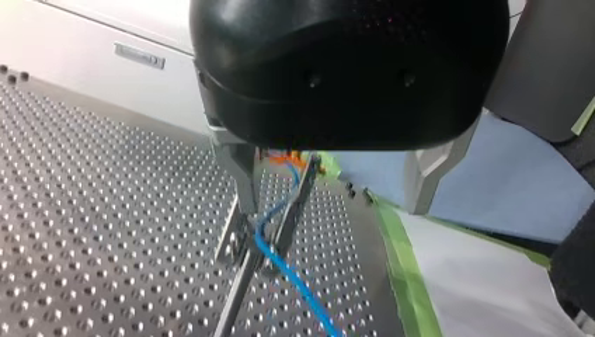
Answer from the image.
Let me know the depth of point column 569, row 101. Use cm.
103.0cm.
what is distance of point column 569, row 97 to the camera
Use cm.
103.1cm.
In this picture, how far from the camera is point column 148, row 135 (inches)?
22.6in.
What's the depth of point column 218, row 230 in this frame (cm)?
42.2cm.
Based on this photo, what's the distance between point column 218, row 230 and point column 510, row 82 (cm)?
107.5cm.
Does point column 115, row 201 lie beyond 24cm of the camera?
Yes.
